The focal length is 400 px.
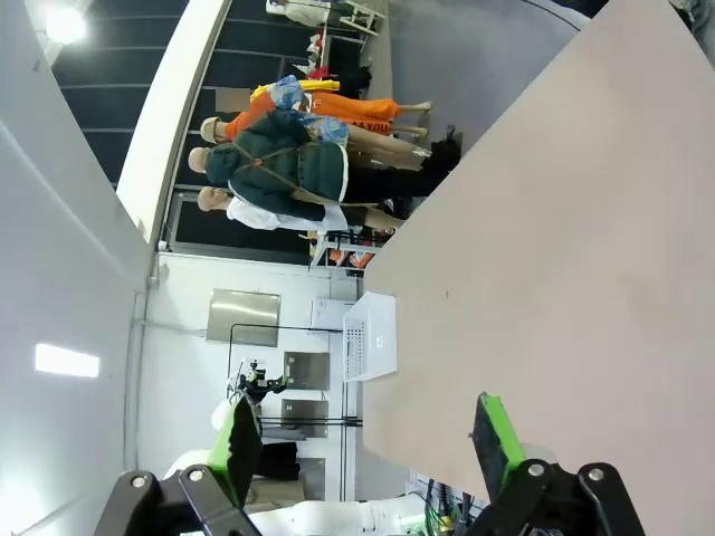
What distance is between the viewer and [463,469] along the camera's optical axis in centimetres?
62.2

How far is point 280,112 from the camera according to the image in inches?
83.81

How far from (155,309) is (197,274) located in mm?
617

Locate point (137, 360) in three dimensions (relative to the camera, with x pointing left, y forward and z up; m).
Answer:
(2.319, 3.739, -0.801)

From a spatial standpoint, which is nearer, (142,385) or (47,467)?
(47,467)

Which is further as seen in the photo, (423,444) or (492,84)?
(492,84)

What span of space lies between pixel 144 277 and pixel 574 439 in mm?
4461

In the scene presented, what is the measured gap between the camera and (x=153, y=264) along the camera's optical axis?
13.672 feet

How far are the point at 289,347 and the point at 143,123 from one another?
3.076 m

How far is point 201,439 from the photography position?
12.362ft

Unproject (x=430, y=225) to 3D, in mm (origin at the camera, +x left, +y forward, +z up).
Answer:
(-152, 857, 126)

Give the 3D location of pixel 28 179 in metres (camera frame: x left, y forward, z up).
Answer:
(1.887, 1.689, 0.594)

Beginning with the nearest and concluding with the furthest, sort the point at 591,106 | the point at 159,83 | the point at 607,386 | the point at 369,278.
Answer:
the point at 607,386
the point at 591,106
the point at 369,278
the point at 159,83

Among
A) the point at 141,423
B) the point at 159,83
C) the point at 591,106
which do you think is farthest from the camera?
the point at 159,83

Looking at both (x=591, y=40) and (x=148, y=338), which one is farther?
(x=148, y=338)

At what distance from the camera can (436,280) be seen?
81.1 cm

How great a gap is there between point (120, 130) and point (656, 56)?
482.4 centimetres

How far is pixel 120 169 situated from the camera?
145.14 inches

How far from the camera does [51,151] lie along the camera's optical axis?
6.081 feet

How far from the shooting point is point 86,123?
3.657m

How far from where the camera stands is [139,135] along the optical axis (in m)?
3.879

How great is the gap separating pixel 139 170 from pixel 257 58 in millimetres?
2324

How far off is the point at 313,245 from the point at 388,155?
4.715ft
